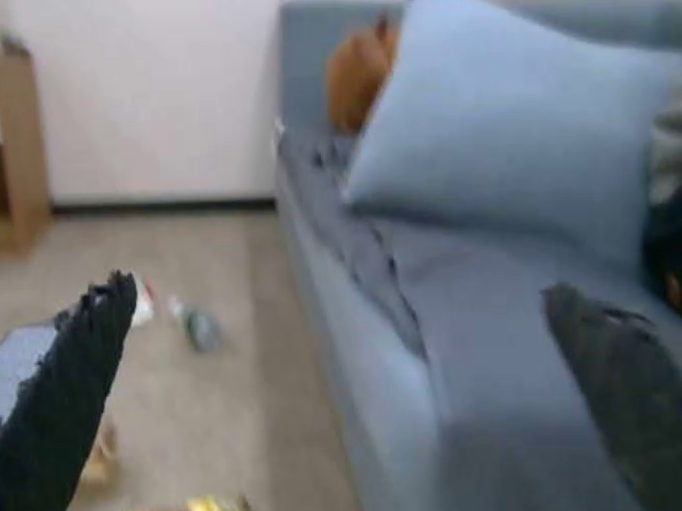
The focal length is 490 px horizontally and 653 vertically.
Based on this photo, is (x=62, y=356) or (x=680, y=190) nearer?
(x=62, y=356)

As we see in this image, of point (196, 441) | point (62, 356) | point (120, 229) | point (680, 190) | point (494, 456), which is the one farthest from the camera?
point (120, 229)

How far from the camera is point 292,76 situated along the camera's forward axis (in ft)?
5.510

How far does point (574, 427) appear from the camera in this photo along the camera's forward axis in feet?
1.441

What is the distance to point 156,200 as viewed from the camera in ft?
5.912

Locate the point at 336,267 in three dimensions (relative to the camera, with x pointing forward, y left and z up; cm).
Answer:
(69.1, 0.8, -1.4)

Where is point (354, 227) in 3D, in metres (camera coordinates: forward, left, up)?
(0.765, -0.019, 0.032)

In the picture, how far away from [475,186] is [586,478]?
15.48 inches

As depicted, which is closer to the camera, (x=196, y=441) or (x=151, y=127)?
(x=196, y=441)

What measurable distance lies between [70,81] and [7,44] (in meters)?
0.199

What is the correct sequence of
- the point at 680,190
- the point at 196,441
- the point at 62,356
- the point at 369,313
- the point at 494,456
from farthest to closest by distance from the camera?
the point at 196,441
the point at 680,190
the point at 369,313
the point at 494,456
the point at 62,356

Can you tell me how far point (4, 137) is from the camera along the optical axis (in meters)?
1.333

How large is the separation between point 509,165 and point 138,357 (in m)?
0.809

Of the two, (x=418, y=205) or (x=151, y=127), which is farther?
(x=151, y=127)

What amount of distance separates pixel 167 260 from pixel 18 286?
41.3 centimetres

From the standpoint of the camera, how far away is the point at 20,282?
1.284m

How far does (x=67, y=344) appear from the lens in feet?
0.256

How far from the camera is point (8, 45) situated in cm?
154.2

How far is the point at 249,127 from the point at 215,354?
899 millimetres

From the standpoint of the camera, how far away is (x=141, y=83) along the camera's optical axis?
169.1 centimetres

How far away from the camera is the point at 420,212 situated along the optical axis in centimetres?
78.7

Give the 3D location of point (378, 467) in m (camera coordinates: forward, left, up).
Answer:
(0.534, -0.040, -0.175)

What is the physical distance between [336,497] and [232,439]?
0.214 metres
